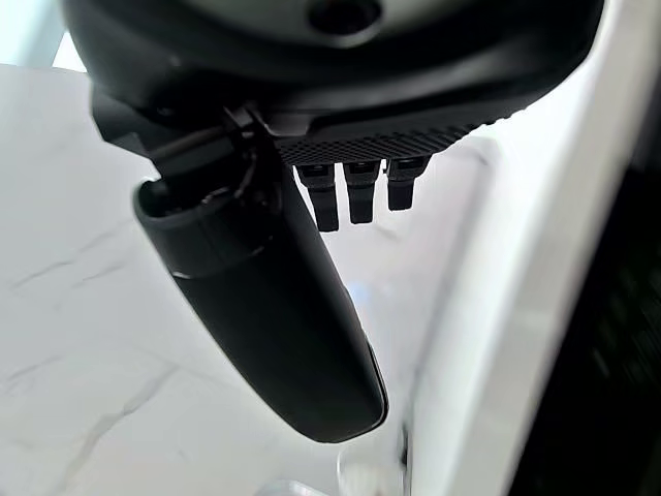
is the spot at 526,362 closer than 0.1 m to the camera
no
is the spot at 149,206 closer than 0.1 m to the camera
yes
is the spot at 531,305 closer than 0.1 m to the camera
no
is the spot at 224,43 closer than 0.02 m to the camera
no
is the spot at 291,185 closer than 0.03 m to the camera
no
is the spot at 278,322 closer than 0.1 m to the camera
yes
